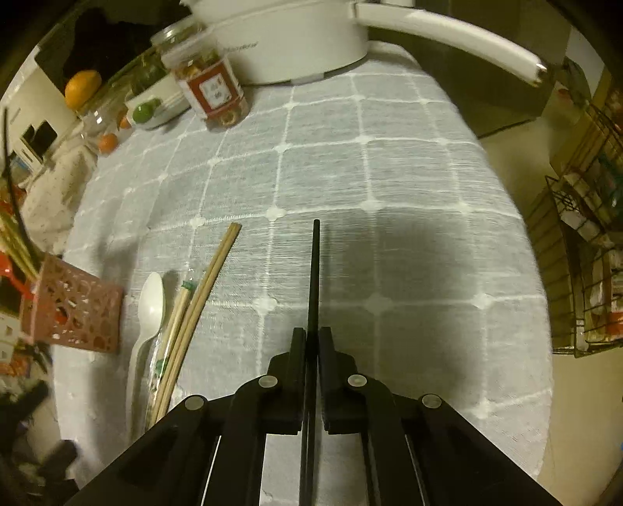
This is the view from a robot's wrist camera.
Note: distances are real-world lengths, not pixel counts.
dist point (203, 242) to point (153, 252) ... 2.4in
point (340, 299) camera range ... 5.7in
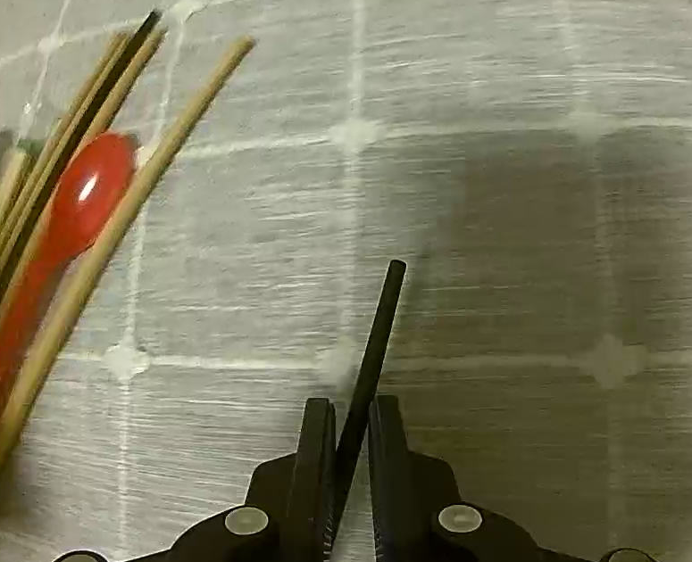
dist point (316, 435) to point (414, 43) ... 5.0in
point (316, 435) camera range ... 4.1in
